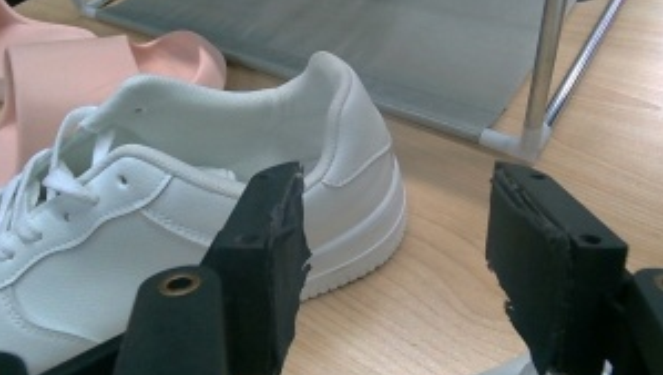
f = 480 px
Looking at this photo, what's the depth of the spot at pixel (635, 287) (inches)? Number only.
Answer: 2.6
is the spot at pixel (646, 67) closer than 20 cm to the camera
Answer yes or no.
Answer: no
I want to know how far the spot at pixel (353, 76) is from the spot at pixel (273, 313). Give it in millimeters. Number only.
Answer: 150
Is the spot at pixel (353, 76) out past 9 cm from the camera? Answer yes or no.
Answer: yes
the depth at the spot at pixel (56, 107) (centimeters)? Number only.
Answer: 29.3
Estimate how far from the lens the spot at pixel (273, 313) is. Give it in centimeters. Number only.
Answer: 7.6
